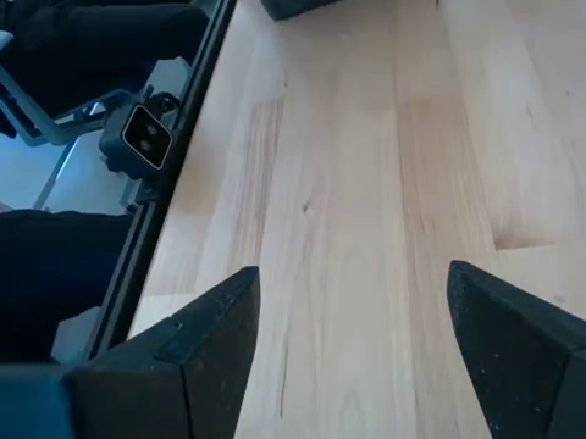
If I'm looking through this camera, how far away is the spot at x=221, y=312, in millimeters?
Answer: 78
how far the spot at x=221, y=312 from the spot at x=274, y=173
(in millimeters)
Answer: 223
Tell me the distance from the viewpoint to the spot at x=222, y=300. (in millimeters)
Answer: 83
